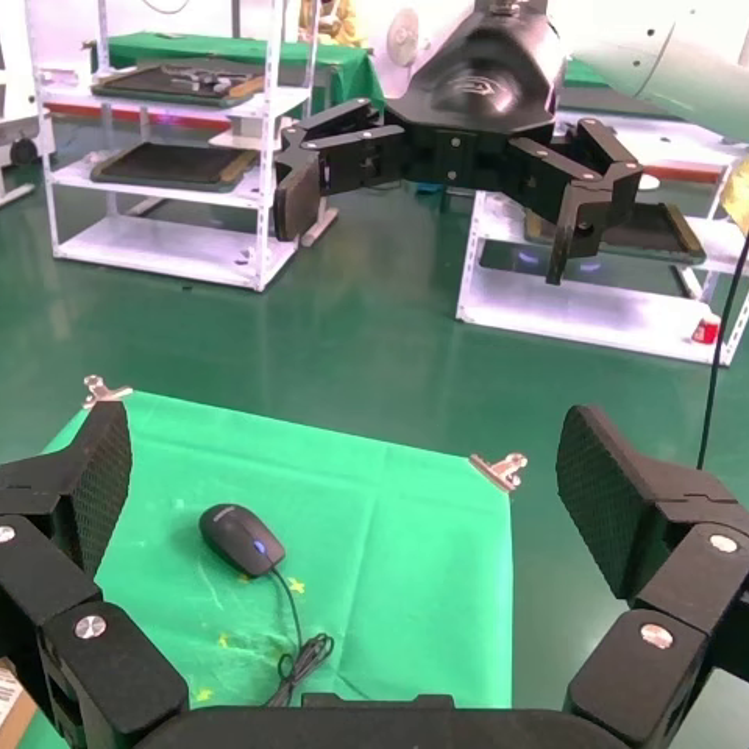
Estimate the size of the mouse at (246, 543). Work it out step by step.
Real size ≈ 8.8 cm
Edge pixels: (210, 507), (271, 568)
Size in the image = sqrt((271 - 210)^2 + (568 - 507)^2) = 86 px
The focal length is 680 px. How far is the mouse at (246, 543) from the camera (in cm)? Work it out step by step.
Depth = focal length * real size / size in the image = 680 * 8.8 / 86 = 69.6 cm
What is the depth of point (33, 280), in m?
2.70
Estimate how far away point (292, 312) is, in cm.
257.9
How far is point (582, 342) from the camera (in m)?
2.47
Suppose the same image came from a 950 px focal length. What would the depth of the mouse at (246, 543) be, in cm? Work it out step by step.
Depth = focal length * real size / size in the image = 950 * 8.8 / 86 = 97.2 cm
